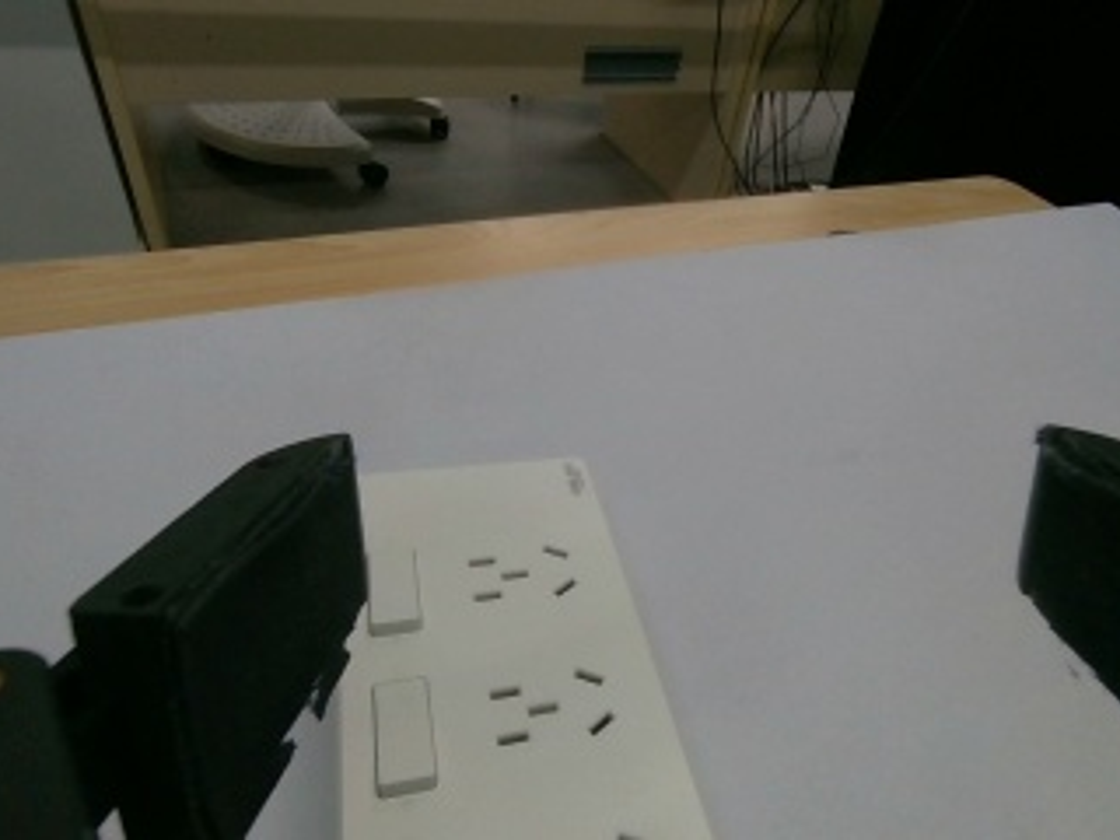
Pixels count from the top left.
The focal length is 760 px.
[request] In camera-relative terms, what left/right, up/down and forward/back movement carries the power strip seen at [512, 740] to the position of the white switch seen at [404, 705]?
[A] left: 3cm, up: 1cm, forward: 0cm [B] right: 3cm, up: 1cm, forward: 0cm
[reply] [A]
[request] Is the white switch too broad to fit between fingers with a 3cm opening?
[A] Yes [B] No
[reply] [B]
